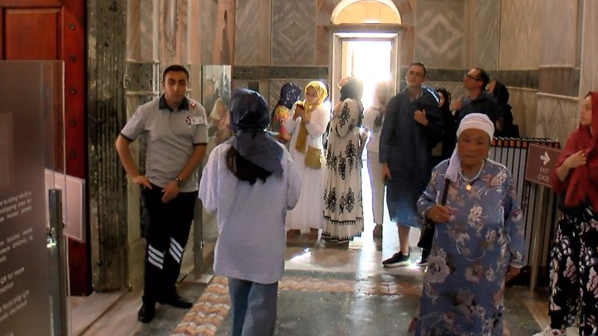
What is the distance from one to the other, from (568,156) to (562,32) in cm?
191

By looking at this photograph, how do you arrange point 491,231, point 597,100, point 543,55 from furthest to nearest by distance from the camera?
point 543,55, point 597,100, point 491,231

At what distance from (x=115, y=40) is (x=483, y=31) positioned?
6.45 m

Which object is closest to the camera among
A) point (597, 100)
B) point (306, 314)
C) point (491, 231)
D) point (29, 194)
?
point (29, 194)

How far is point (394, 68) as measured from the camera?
36.5ft

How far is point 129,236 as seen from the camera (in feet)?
16.6

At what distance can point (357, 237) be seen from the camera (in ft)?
22.6

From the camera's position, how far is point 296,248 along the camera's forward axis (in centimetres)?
646

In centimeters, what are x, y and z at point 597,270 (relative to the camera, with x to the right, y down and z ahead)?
(173, 59, 394)

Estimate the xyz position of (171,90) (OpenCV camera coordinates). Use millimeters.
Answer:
(-835, -512, 4395)

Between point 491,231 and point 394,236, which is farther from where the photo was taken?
point 394,236

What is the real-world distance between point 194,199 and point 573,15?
10.8ft

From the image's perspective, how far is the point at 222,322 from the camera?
4.50 m

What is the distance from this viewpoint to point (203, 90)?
6.18 m

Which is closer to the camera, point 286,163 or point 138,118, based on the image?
point 286,163

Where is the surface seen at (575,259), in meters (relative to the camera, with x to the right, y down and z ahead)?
(1.65, 0.54, 4.04)

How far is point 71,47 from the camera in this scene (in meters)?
4.73

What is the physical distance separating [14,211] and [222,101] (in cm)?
482

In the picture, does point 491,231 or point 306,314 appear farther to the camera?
point 306,314

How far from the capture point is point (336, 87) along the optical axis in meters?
11.4

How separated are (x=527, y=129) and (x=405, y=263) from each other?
2.66 meters

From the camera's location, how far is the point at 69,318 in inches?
90.1

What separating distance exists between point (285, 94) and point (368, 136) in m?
1.69
